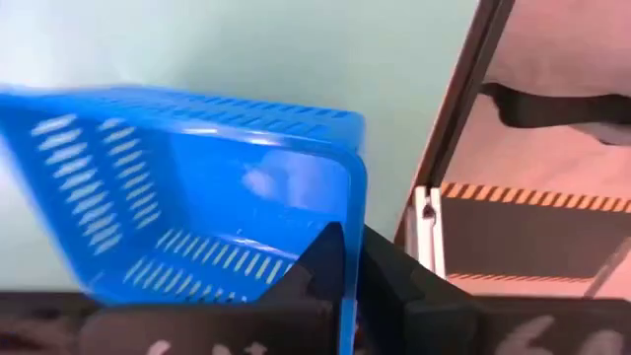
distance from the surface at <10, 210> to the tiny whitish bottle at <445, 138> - no tiny whitish bottle visible
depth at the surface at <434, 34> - 17.8 cm
